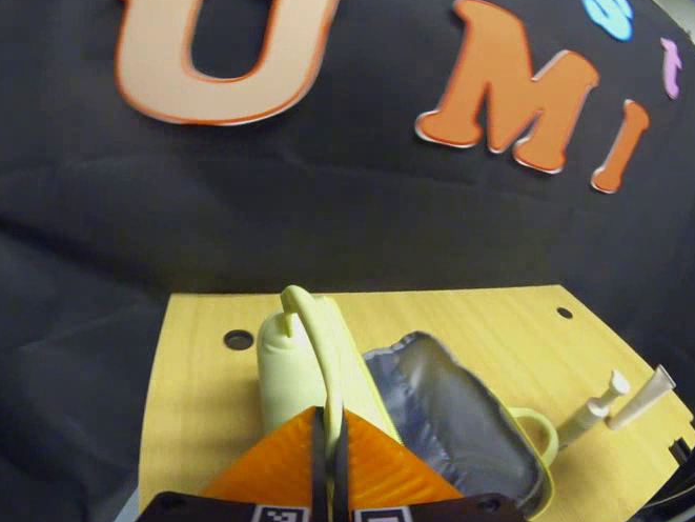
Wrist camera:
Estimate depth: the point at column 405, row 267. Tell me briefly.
From the viewpoint of this photo, the point at column 405, row 267 is 722 mm away.
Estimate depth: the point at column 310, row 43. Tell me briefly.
From the viewpoint of this photo, the point at column 310, row 43 is 360 mm away.
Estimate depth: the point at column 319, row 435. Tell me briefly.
From the viewpoint of this photo, the point at column 319, row 435 is 111 mm away.
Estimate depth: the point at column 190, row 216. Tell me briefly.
From the viewpoint of this photo, the point at column 190, row 216 is 512 mm away.
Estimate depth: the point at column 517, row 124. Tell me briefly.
From the viewpoint of this photo, the point at column 517, row 124 is 514 mm away.
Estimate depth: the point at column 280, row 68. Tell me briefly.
From the viewpoint of this photo, the point at column 280, row 68 is 376 mm away.
